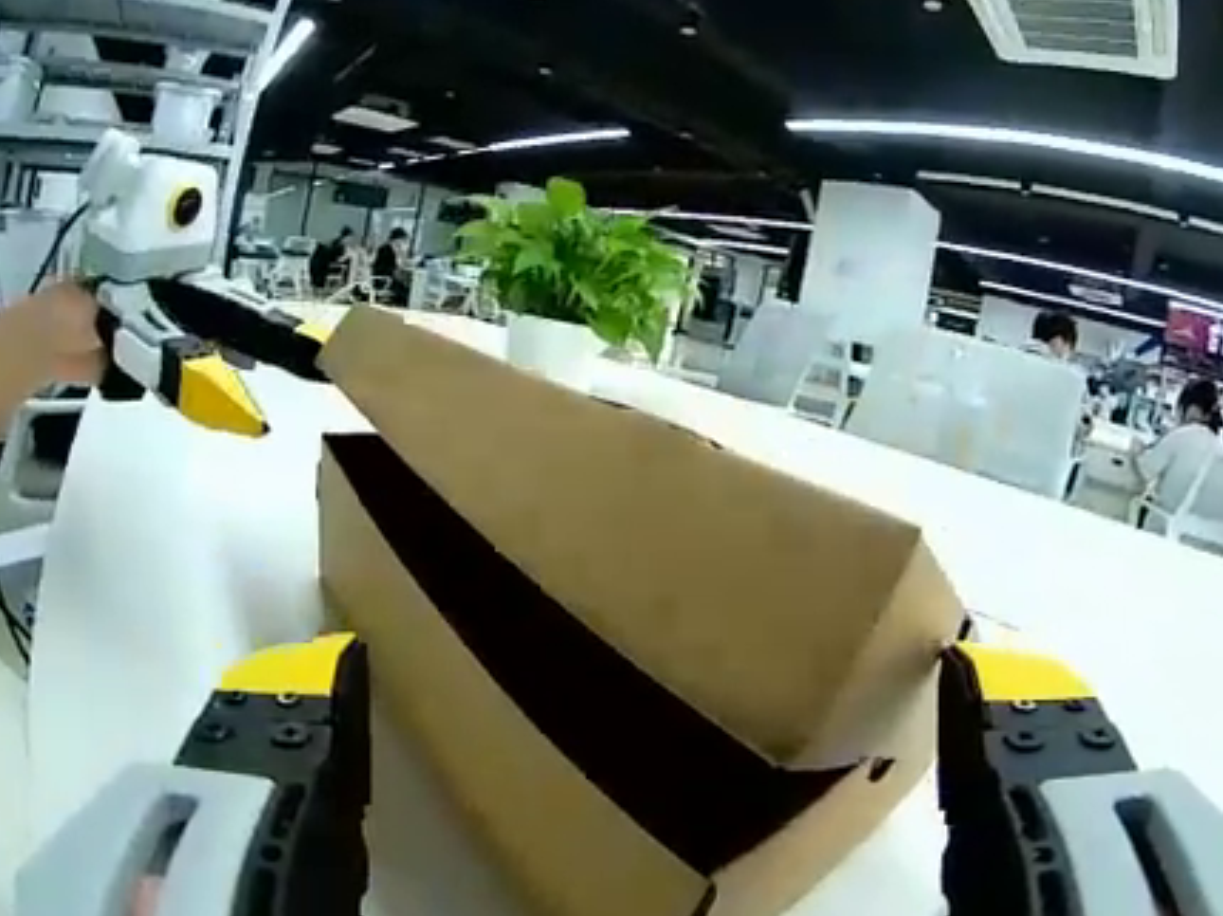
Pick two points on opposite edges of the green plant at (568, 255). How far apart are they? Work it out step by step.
Actual size: about 34.1 cm
Edge pixels: (471, 222), (681, 293)
Apparent size = sqrt((681 - 471)^2 + (293 - 222)^2) = 222 px
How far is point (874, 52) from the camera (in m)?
2.856
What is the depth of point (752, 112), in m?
4.209
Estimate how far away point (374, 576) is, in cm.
21.9
